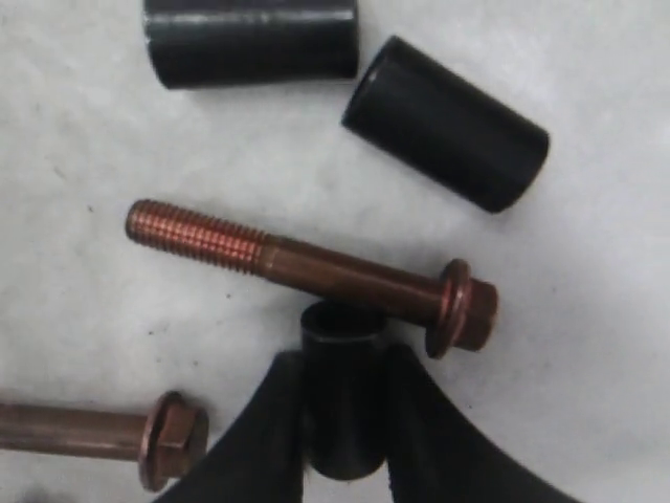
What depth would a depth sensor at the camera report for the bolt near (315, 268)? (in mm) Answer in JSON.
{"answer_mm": 101}

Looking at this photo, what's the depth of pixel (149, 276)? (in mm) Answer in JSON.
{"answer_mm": 119}

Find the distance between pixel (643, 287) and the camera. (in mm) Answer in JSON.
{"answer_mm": 121}

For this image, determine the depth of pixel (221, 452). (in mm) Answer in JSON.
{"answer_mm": 79}

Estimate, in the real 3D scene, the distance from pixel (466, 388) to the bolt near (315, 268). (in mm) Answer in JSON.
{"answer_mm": 56}

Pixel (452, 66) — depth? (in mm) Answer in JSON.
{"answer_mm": 106}

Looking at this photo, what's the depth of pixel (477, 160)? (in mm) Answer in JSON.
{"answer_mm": 93}

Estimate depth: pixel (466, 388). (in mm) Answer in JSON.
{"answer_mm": 129}

